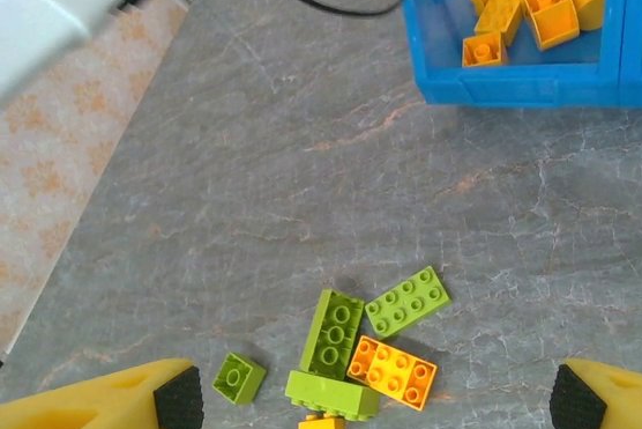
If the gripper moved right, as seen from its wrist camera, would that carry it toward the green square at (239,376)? no
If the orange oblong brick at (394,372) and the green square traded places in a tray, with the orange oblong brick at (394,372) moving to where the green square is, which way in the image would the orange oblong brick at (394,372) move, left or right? left
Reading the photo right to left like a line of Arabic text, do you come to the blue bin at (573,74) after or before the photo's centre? before
